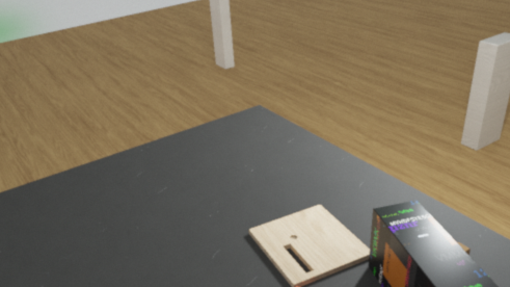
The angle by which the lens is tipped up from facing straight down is 62°.
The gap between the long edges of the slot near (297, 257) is 1.3 cm.
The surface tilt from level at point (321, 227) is 0°.
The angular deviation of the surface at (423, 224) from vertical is 90°.
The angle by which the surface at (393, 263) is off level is 90°.
